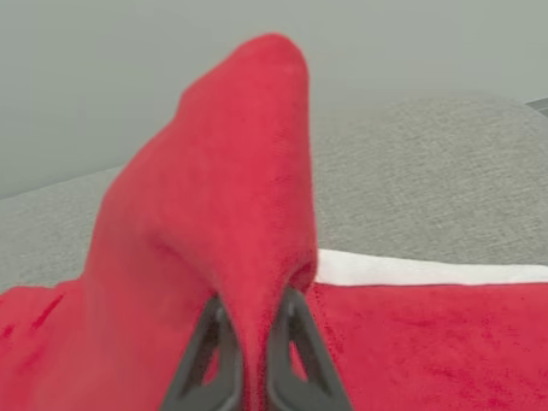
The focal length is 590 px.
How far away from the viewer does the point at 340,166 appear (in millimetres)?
361

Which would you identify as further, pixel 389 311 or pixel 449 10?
pixel 449 10

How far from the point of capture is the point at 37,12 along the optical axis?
1.791 ft

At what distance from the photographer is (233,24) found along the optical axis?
2.029ft

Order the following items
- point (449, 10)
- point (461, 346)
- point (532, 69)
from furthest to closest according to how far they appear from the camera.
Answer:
point (532, 69)
point (449, 10)
point (461, 346)

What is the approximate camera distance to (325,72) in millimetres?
696

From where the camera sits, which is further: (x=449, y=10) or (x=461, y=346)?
(x=449, y=10)

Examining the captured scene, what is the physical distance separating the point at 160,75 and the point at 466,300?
47.0 cm

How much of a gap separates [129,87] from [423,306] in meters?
0.48

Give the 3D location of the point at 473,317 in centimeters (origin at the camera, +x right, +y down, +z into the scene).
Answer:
(7.9, 4.5, 23.9)

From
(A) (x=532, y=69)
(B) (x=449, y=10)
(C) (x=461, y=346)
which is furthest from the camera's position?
(A) (x=532, y=69)

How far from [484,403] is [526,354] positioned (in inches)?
1.04

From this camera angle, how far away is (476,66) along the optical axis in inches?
30.15

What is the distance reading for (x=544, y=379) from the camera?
0.22 meters

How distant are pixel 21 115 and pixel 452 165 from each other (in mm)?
452

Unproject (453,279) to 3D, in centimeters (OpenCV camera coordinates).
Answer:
(7.4, 3.1, 25.2)

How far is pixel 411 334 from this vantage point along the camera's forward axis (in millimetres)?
233

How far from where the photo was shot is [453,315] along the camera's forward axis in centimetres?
23.8

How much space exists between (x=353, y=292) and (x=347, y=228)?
0.272ft

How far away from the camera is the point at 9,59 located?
0.57 m

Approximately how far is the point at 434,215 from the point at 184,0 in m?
0.37

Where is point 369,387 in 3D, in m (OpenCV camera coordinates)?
(0.035, 0.067, 0.217)
